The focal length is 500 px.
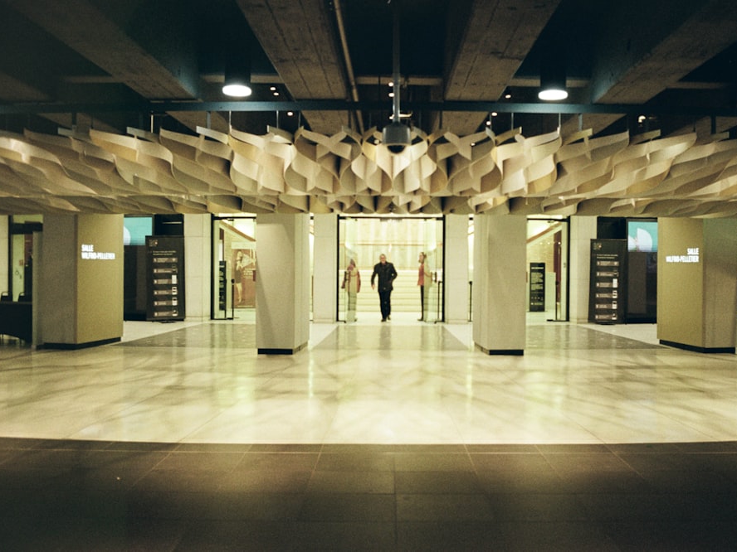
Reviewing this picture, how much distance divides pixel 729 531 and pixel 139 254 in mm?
15051

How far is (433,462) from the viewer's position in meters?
3.54

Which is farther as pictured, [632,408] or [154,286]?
[154,286]

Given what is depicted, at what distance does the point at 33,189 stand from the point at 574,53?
6532mm

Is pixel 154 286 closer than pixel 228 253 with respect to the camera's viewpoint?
Yes

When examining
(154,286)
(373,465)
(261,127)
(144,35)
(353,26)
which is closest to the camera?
(373,465)

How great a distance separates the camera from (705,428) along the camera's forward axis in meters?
4.33

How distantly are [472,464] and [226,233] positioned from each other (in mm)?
13819

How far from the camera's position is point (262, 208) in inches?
277

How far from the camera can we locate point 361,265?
23.9 metres

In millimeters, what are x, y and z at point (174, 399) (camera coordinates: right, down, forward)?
(-2045, 1302, 5369)

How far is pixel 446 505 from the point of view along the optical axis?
9.44 feet

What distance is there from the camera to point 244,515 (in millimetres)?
2772

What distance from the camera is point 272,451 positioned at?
12.3 feet

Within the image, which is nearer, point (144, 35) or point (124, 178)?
point (144, 35)

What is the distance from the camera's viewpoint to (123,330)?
36.2ft

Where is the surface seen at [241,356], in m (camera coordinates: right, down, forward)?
(-2.04, 1.30, 8.16)

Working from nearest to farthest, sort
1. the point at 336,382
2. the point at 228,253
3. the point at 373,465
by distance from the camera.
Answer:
the point at 373,465
the point at 336,382
the point at 228,253

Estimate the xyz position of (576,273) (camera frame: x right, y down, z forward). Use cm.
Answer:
(588, -6, 1408)

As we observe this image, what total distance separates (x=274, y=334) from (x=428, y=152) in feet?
15.0

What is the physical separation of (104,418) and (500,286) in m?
6.05

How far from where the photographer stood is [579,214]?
7.33 m

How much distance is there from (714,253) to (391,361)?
240 inches
